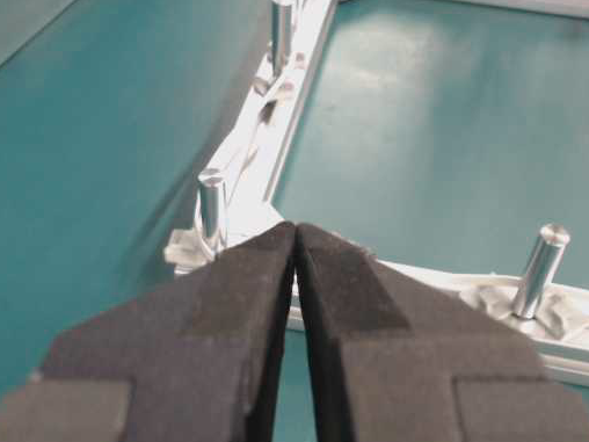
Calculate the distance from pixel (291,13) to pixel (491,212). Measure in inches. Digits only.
6.4

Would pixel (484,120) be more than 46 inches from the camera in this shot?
No.

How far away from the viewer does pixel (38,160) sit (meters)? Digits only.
0.443

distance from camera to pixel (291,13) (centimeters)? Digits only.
42.8

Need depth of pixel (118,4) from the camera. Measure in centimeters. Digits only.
56.6

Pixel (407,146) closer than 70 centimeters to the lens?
Yes.

